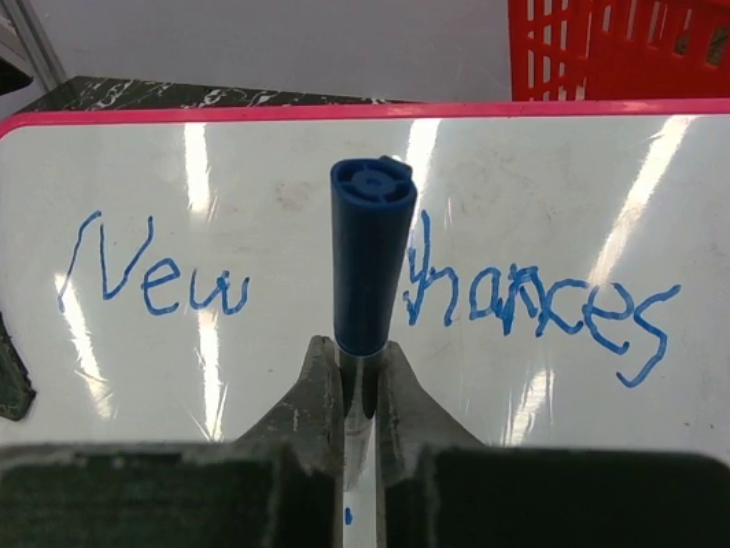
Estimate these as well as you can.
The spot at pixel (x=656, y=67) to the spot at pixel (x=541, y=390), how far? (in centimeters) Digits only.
19.3
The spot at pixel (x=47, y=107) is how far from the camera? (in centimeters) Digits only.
76.7
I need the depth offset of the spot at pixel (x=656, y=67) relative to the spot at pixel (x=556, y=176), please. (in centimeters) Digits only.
6.1
